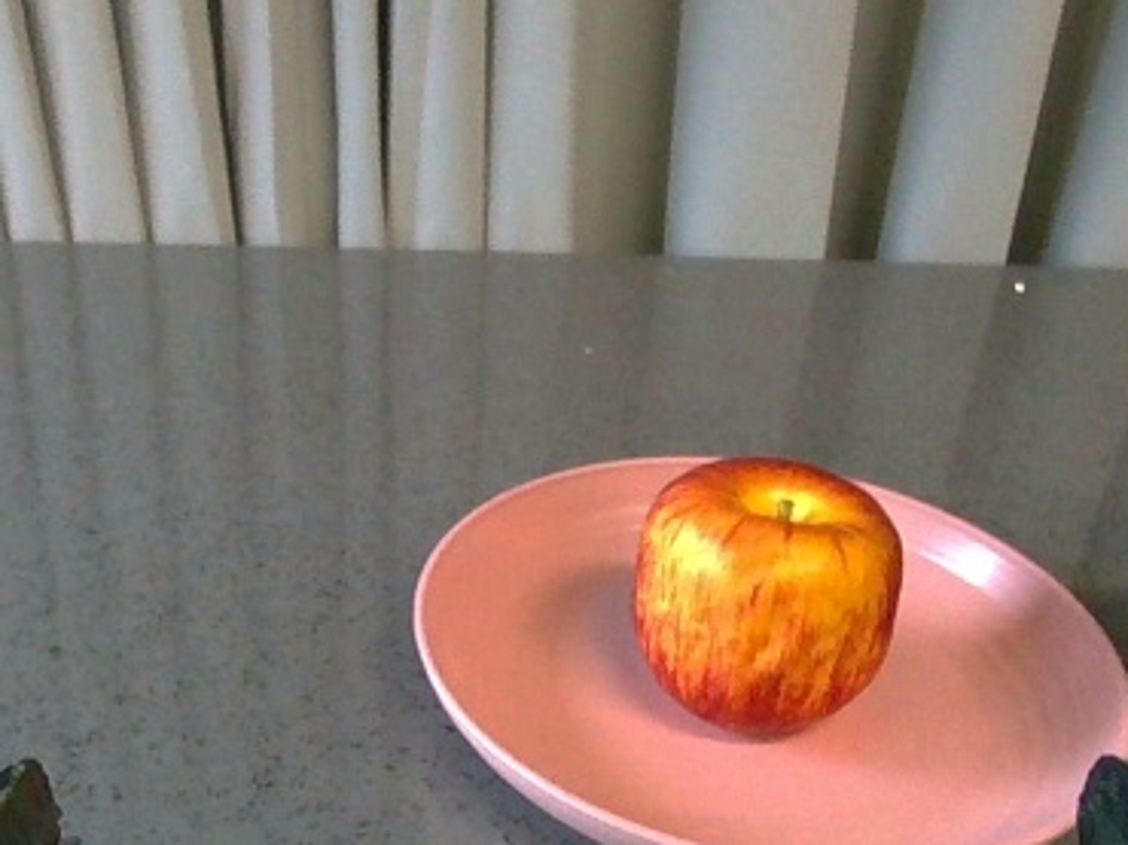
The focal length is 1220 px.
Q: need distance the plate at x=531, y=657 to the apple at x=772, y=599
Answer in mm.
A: 85 millimeters
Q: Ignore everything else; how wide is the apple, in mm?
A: 66 millimeters
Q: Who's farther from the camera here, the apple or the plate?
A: the plate
